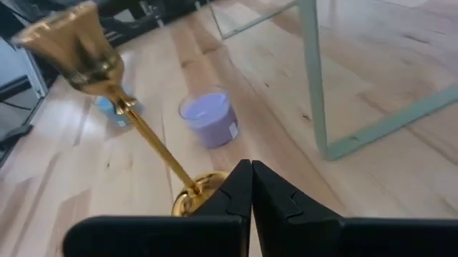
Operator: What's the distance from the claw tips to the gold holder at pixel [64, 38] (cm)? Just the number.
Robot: 9.3
